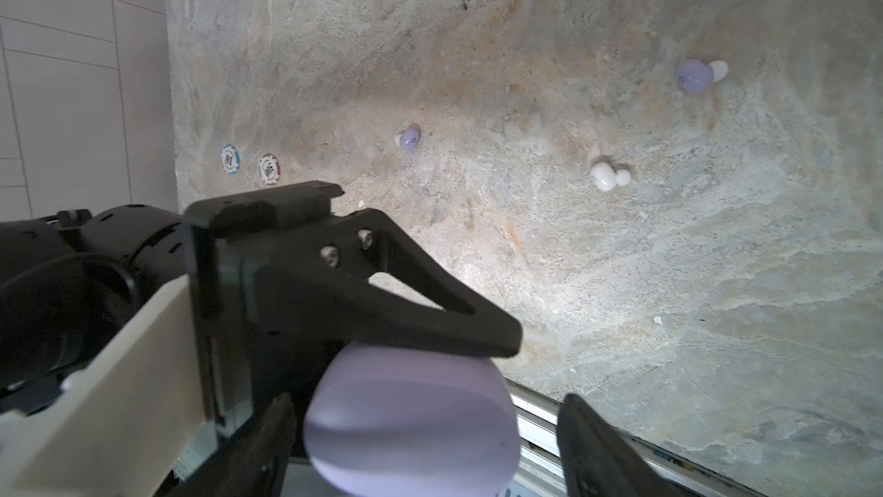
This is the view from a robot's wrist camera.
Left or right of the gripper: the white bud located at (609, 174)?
Right
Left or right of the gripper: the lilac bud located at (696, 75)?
Right
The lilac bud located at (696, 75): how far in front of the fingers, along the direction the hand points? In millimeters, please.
175 millimeters
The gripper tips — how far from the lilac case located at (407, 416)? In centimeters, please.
0.9 centimeters
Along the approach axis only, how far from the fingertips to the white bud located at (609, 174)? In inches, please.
7.1 inches
